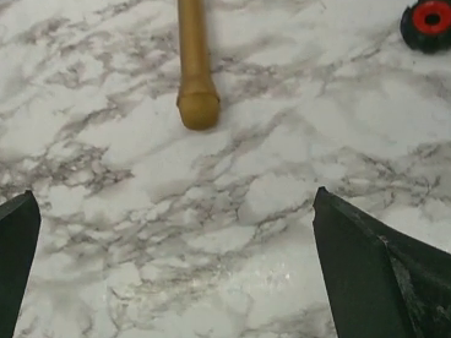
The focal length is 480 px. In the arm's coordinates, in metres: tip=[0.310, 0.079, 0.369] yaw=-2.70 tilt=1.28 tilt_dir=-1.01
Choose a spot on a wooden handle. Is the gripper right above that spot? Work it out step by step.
Wooden handle: pixel (197, 96)
Spot straight below the gripper: (335, 290)
Gap right in the picture ≈ -0.116 m
Gap up in the picture ≈ 0.206 m
Picture right, in the arm's axes = (cos(yaw), sin(yaw)) = (cos(-2.70), sin(-2.70)) = (-0.904, -0.427)
Picture up, in the arm's axes = (-sin(yaw), cos(yaw)) = (0.427, -0.904)
Move = gap right * picture right + gap up * picture up = -0.116 * (-0.904, -0.427) + 0.206 * (0.427, -0.904) = (0.193, -0.137) m
Target = tip + move = (0.310, 0.079) + (0.193, -0.137) = (0.503, -0.058) m
Distance to move = sqrt(0.193^2 + (-0.137)^2) = 0.237 m
Lined up (within 0.02 m)? 0.237 >= 0.02, so no
